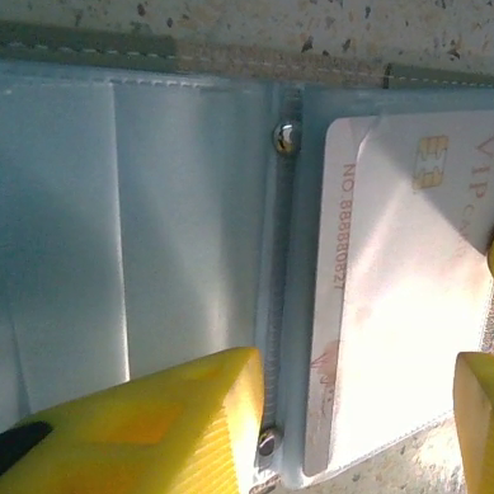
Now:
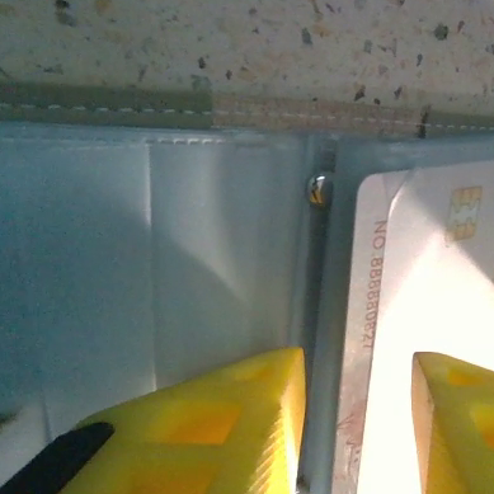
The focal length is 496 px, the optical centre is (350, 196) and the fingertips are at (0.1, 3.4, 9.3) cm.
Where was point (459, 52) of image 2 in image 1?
[408, 5]
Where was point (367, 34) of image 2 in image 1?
out of view
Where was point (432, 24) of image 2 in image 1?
out of view
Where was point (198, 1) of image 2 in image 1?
out of view
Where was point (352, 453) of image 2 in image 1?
[326, 393]
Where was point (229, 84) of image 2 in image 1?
[170, 32]
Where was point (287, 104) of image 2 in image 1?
[252, 52]
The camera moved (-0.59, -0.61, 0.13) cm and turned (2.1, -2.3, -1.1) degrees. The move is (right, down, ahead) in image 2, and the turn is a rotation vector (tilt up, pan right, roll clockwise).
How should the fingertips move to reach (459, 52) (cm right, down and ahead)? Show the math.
Match in image 1: (408, 5)
Lens distortion: small
Without the rotation = (408, 5) rotated by (-2.1, 2.3, 1.1) degrees = (431, 26)
Shift in x = 431 - 459 = -28 px
Pixels from centre = 431 - 350 = 81 px
Depth = (focal length * move right - pixels from centre * move ahead) / shift = (496 * (-0.59) - 81 * 0.13) / (-28) = (-292.64 - 10.53) / (-28) = -303.17 / (-28) = 10.8 cm
Right of the camera = (x - centre x) * depth / focal length = (459 - 350) * 10.8 / 496 = 2.4 cm
Down from the camera = (y - centre y) * depth / focal length = (52 - 196) * 10.8 / 496 = -3.1 cm
From the fingertips = (right, down, depth) - fingertips = (2.4, -3.1, 10.8) - (0.1, 3.4, 9.3) = (2.3, -6.5, 1.5) cm
Between the fingers? no
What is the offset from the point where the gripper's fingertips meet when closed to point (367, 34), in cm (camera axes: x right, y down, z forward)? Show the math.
Match in image 1: out of view, so can't triangulate
Depth: about 9.4 cm
Right of the camera = (x - centre x) * depth / focal length = (367 - 350) * 9.4 / 496 = 0.3 cm
Down from the camera = (y - centre y) * depth / focal length = (34 - 196) * 9.4 / 496 = -3.1 cm
From the fingertips = (right, down, depth) - fingertips = (0.3, -3.1, 9.4) - (0.1, 3.4, 9.3) = (0.2, -6.5, 0.1) cm
Between the fingers? no
